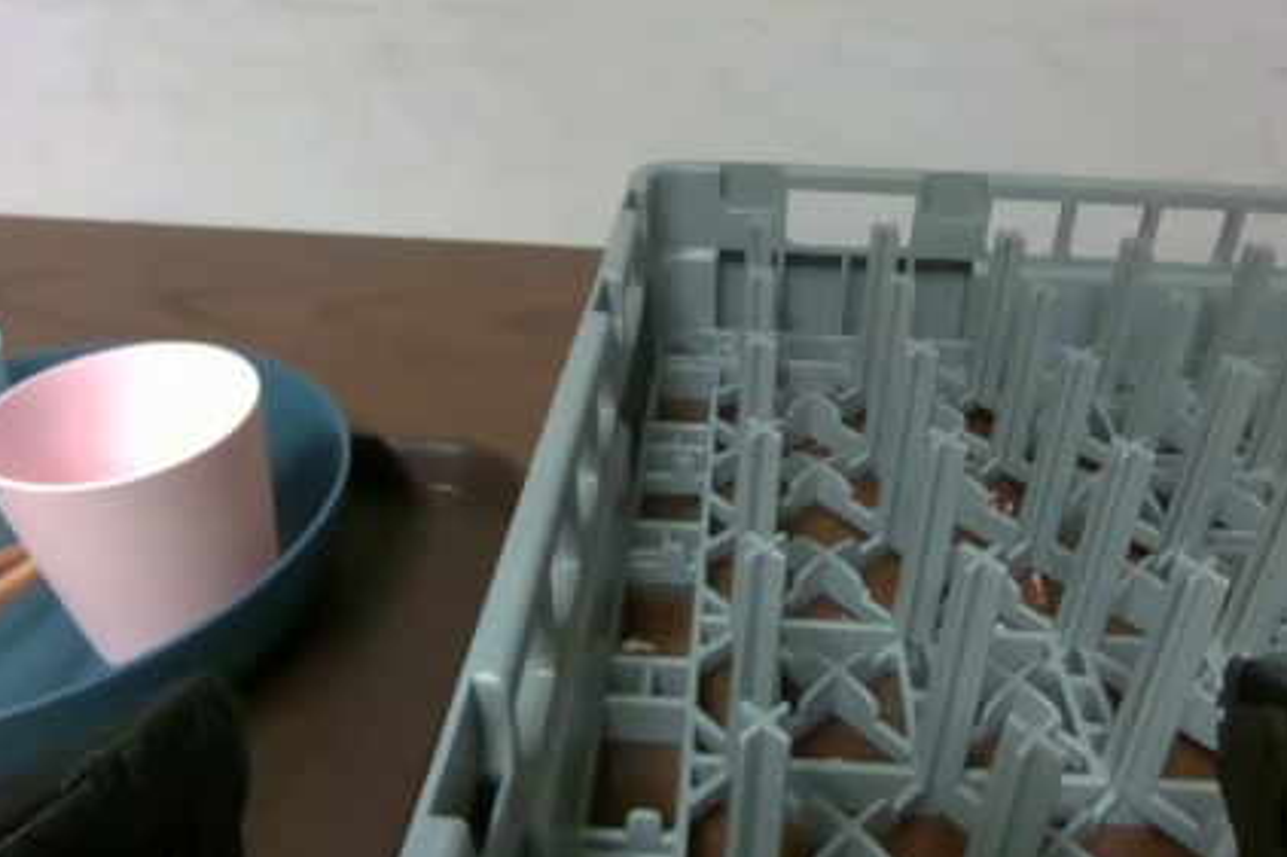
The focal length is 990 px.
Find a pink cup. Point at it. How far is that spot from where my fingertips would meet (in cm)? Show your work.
Where the fingertips would meet: pixel (708, 756), depth ≈ 9.5 cm
Pink cup: pixel (132, 501), depth ≈ 25.8 cm
Ahead = object depth − fingertip depth = 25.8 − 9.5 = 16.3 cm
Right of the fingertips ≈ -15.1 cm
Down from the fingertips ≈ -0.6 cm
Straight-line distance = √(ahead² + right² + down²) = √(16.3² + (-15.1)² + (-0.6)²) = 22.2 cm
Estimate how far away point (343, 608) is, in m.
0.343
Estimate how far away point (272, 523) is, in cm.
30.6
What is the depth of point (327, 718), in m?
0.304
